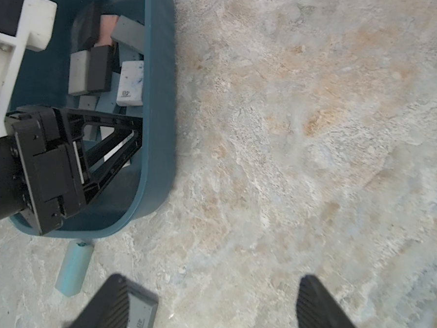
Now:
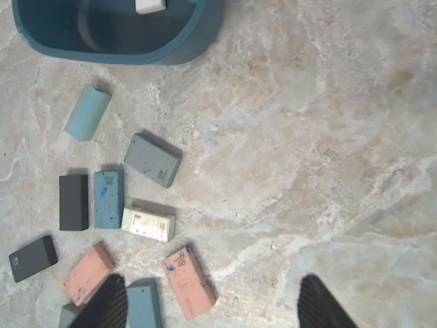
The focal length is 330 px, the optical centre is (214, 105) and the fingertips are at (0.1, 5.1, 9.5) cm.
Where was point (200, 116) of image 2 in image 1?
[169, 259]
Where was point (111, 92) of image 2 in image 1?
[93, 244]
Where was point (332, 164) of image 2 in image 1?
[286, 297]
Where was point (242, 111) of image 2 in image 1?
[203, 252]
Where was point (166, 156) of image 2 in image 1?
[142, 305]
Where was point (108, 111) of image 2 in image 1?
[92, 262]
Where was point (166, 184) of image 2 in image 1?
out of view
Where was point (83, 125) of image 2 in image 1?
[70, 279]
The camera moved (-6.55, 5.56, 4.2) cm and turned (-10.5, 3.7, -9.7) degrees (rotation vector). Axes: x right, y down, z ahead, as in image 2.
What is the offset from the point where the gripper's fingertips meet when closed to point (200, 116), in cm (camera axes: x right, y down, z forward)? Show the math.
Same point in image 1: (169, 259)
Lens distortion: small
Without the rotation = (169, 259) rotated by (10.5, -3.7, 9.7) degrees = (131, 181)
Disparity in x = 131 - 200 = -69 px
Pixels from centre = 131 - 214 = -83 px
Depth = (focal length * move right - pixels from centre * move ahead) / disparity = (330 * (-6.55) - (-83) * 4.2) / (-69) = (-2161.5 - (-348.6)) / (-69) = -1812.9 / (-69) = 26.3 cm
Right of the camera = (x - centre x) * depth / focal length = (200 - 214) * 26.3 / 330 = -1.1 cm
Down from the camera = (y - centre y) * depth / focal length = (116 - 105) * 26.3 / 330 = 0.9 cm
From the fingertips = (right, down, depth) - fingertips = (-1.1, 0.9, 26.3) - (0.1, 5.1, 9.5) = (-1.2, -4.2, 16.8) cm
If I closed now, would that point be between the fingertips? no
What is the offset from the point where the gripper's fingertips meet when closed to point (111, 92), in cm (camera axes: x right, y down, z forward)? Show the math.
Same point in image 1: (93, 244)
Lens distortion: small, but non-square pixels can throw off triangulation
Depth by eye ≈ 29.6 cm
Right of the camera = (x - centre x) * depth / focal length = (111 - 214) * 29.6 / 330 = -9.2 cm
Down from the camera = (y - centre y) * depth / focal length = (92 - 105) * 29.6 / 330 = -1.2 cm
From the fingertips = (right, down, depth) - fingertips = (-9.2, -1.2, 29.6) - (0.1, 5.1, 9.5) = (-9.3, -6.3, 20.1) cm
If I closed now, would that point be between the fingertips? no
